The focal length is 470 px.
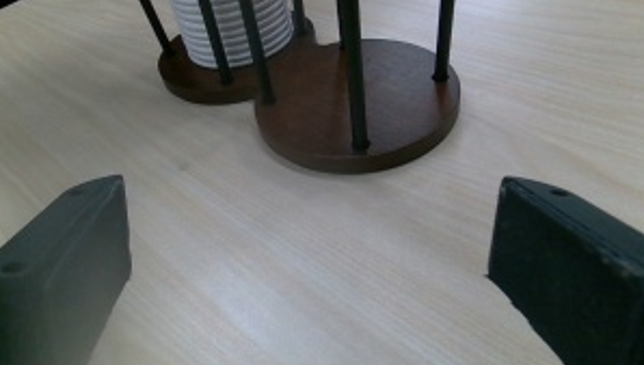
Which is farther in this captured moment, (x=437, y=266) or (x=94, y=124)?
(x=94, y=124)

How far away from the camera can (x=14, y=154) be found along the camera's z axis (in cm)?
27.3

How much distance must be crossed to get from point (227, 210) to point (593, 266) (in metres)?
0.17

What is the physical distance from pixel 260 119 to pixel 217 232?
0.07 meters

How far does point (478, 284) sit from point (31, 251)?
0.15 metres

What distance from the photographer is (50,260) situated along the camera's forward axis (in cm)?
6.3

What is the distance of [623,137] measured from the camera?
0.22 meters

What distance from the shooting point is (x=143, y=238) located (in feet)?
0.69

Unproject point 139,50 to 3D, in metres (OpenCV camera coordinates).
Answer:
(-0.142, -0.103, 0.348)

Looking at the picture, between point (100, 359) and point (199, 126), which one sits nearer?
point (100, 359)

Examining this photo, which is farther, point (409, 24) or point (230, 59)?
point (409, 24)

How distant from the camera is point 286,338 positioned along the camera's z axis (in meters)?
0.17

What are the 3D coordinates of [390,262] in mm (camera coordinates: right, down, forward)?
(26, 31, 187)

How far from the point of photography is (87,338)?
2.95 inches

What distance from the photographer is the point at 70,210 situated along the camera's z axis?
7.7cm

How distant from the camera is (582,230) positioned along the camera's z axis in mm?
78

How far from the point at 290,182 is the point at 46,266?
0.17m
